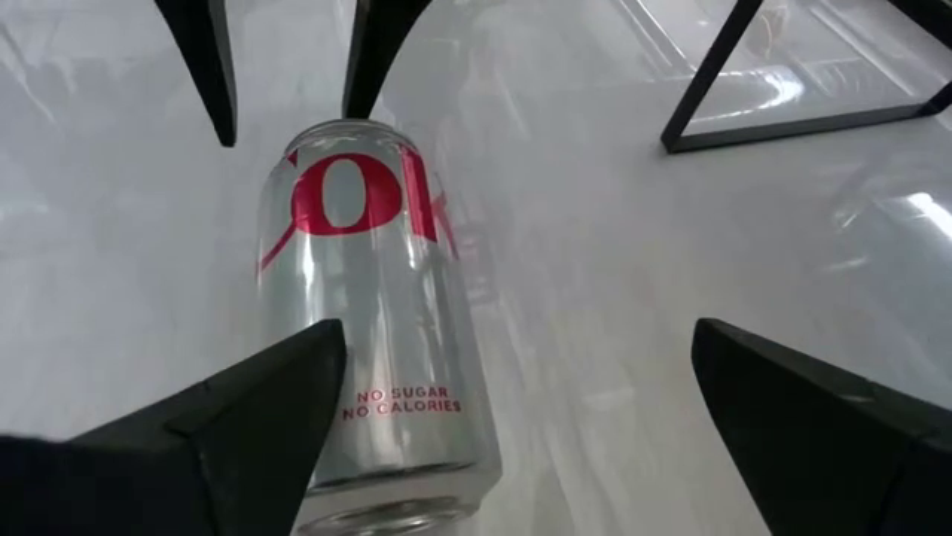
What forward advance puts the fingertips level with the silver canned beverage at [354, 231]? 1.9 cm.
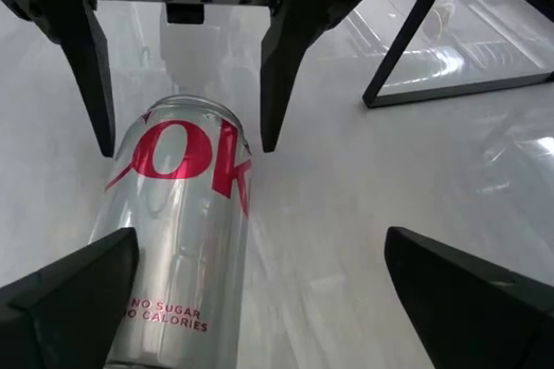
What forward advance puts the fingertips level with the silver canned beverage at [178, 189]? 1.7 cm.
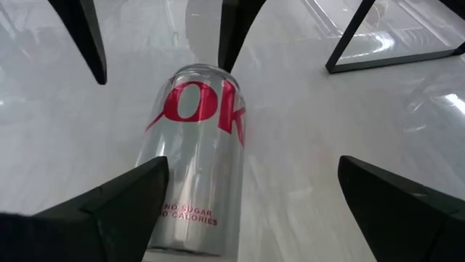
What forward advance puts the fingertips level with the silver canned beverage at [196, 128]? 1.6 cm.
